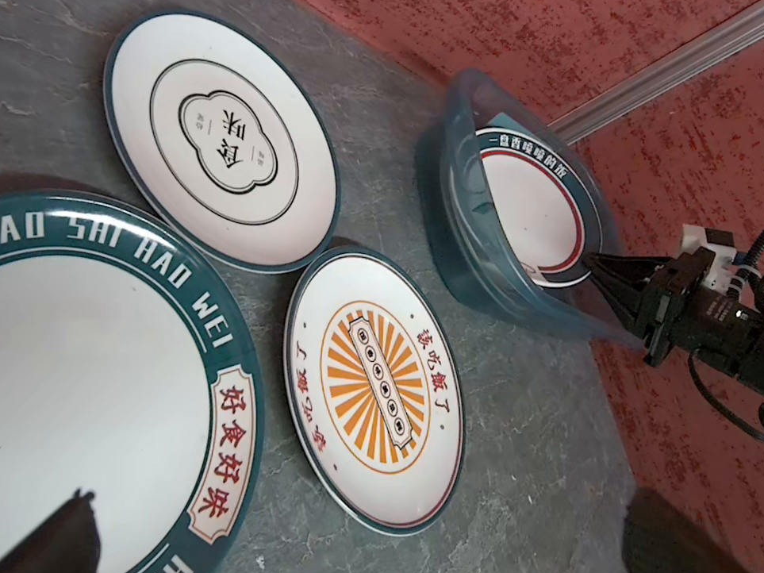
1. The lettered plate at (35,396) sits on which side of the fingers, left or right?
left
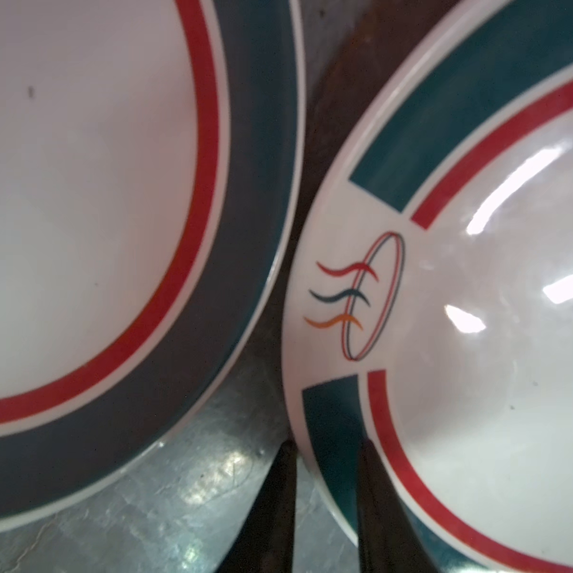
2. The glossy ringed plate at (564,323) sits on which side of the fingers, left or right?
right
